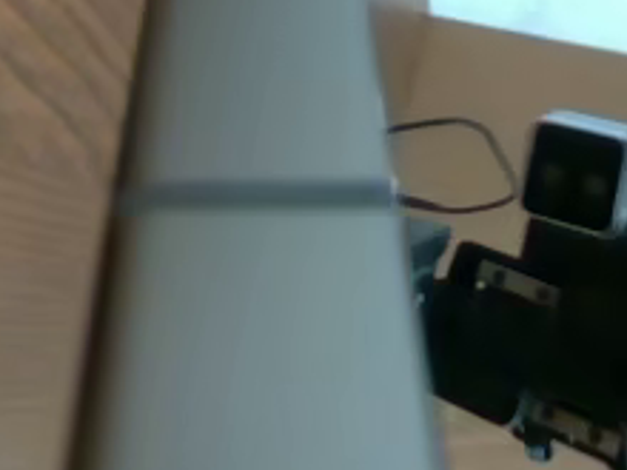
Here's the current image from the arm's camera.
camera range gap point (457, 186) over point (49, 326) (inches): 31.4
distance between point (38, 394) and point (72, 206) (inches): 2.8
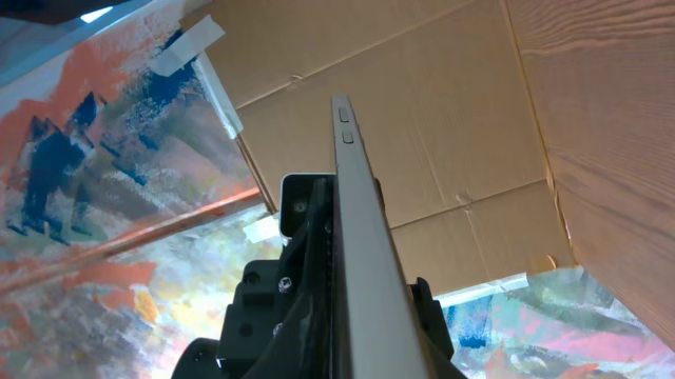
distance between point (648, 316) and point (474, 105) (inches): 17.4
